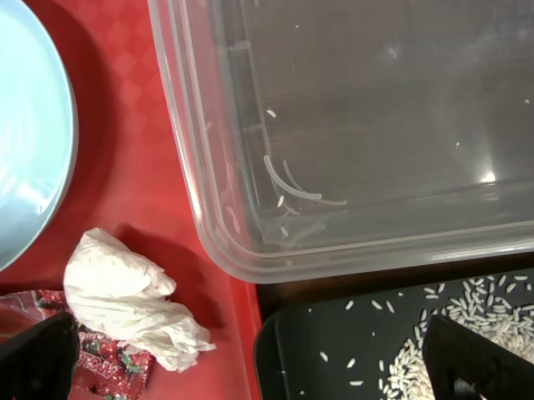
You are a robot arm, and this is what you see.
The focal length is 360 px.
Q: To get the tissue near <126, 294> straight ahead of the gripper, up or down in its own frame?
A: down
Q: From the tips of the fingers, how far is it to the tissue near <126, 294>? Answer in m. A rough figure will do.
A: 0.11 metres
